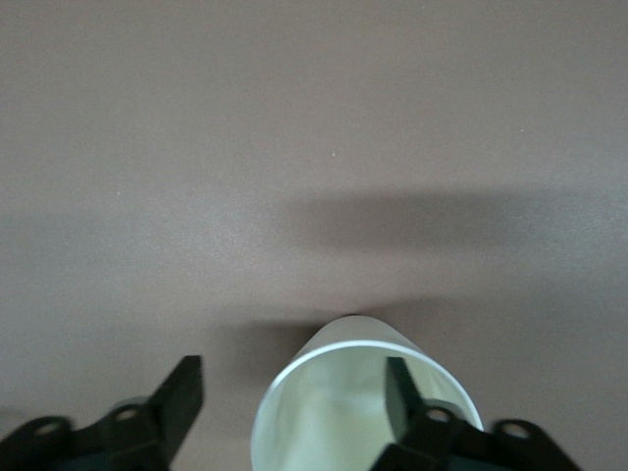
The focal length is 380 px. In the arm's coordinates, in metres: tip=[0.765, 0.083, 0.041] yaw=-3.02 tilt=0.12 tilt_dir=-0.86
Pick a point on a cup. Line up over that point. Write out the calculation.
Cup: at (321, 419)
Going straight down, the gripper lands at: (293, 383)
Error right in the image ≈ 0.010 m
Error up in the image ≈ -0.027 m
Image right, in the arm's axes = (cos(yaw), sin(yaw)) = (cos(-3.02), sin(-3.02)) = (-0.993, -0.121)
Image up, in the arm's axes = (-sin(yaw), cos(yaw)) = (0.121, -0.993)
Move = error right × image right + error up × image up = 0.010 × (-0.993, -0.121) + (-0.027) × (0.121, -0.993) = (-0.013, 0.026) m
Target = tip + move = (0.765, 0.083) + (-0.013, 0.026) = (0.752, 0.109) m
Distance to move = √((-0.013)² + 0.026²) = 0.029 m
Lined up to begin with (within 0.02 m)? 0.029 ≥ 0.02, so no
